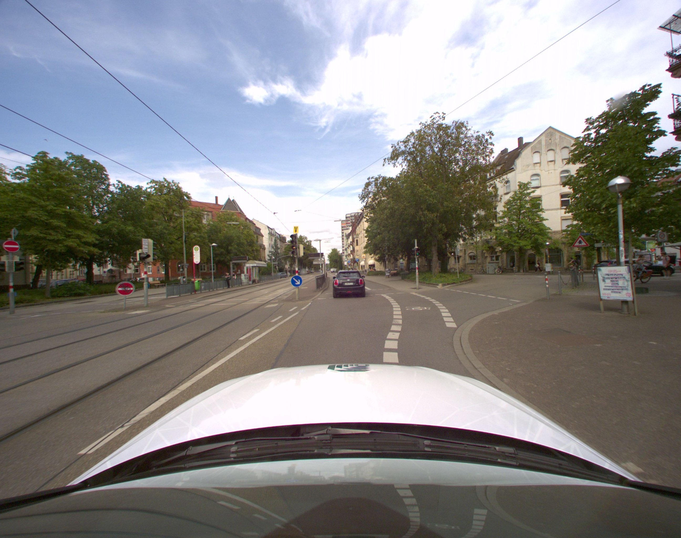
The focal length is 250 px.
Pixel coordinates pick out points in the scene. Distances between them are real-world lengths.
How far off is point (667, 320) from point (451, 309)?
4.70 meters

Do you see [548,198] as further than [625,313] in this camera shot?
Yes

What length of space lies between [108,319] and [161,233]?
25.6 m

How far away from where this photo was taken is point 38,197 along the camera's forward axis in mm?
19443

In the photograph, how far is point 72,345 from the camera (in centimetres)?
596

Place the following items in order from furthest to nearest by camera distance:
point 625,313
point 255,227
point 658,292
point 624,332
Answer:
point 255,227, point 658,292, point 625,313, point 624,332

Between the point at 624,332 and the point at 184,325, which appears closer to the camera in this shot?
the point at 624,332

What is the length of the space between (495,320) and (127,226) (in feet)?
117

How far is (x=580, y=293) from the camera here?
10437 millimetres

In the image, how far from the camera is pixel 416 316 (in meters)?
7.71

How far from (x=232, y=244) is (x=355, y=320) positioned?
157ft

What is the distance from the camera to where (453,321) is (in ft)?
23.5

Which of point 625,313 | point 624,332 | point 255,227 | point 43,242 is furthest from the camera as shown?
point 255,227

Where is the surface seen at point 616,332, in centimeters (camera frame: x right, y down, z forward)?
(540, 127, 507)

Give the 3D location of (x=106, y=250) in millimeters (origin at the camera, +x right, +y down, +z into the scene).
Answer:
(-25062, -1732, 26782)

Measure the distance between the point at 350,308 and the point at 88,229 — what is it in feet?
83.8

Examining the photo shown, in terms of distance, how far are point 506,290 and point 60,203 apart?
105 ft

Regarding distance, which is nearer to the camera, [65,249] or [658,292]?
[658,292]

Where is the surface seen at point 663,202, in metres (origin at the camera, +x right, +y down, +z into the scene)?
(11.66, -2.33, 9.33)

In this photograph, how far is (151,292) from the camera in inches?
976

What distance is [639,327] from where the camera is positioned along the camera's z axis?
17.4 ft

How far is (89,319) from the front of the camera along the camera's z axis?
971cm

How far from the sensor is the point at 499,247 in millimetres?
41496
